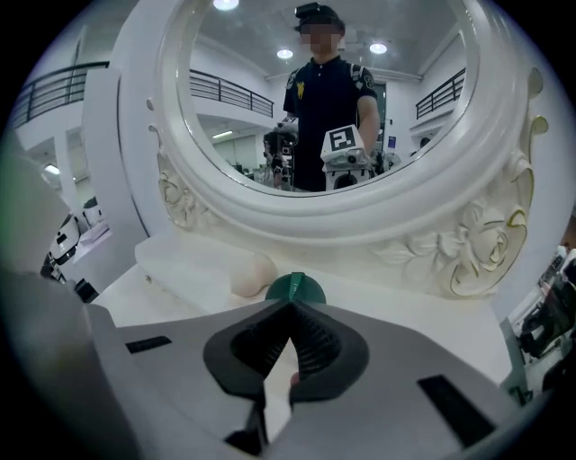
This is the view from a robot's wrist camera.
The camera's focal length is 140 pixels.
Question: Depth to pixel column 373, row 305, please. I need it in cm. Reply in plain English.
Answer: The distance between the lens and pixel column 373, row 305 is 13.5 centimeters.

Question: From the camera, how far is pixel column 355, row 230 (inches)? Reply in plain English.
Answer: Pixel column 355, row 230 has a depth from the camera of 4.7 inches.

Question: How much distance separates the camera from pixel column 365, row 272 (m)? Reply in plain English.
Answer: From the viewpoint of this photo, pixel column 365, row 272 is 0.155 meters away.

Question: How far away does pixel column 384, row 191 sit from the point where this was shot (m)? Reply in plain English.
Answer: The distance from the camera to pixel column 384, row 191 is 0.097 meters.

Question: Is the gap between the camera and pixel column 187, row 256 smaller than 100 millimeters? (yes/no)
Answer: no

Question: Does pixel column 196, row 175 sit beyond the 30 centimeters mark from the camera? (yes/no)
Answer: no

